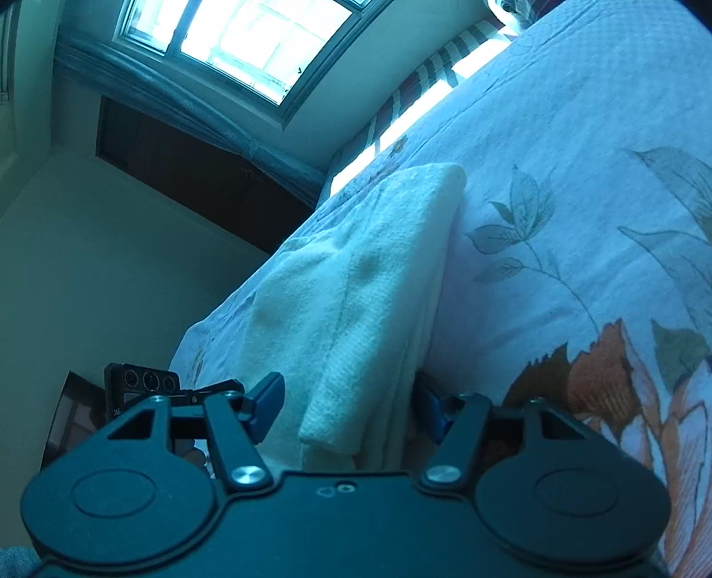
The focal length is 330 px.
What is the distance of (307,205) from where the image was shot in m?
2.252

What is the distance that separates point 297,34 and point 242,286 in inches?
64.69

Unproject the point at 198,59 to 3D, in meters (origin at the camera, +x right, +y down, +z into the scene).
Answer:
(-0.931, -1.510, 1.487)

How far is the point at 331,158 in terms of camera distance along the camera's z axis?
192.3cm

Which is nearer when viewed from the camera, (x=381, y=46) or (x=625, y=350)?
(x=625, y=350)

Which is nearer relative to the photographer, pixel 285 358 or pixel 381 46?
pixel 285 358

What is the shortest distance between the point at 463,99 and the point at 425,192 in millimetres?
147

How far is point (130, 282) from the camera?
84.25 inches

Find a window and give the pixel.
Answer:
[258, 40]

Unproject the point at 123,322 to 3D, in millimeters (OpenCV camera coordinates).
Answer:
(-1654, 143, 2036)

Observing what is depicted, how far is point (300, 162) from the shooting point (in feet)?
6.421

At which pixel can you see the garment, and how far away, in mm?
[356, 289], 158 mm

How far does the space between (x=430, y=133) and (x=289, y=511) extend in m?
0.286

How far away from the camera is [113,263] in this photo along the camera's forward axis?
2083 mm

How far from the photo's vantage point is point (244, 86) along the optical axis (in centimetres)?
165.2

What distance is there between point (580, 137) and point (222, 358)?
0.563 m

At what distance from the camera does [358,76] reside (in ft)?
4.834

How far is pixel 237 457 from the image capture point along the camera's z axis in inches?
2.49
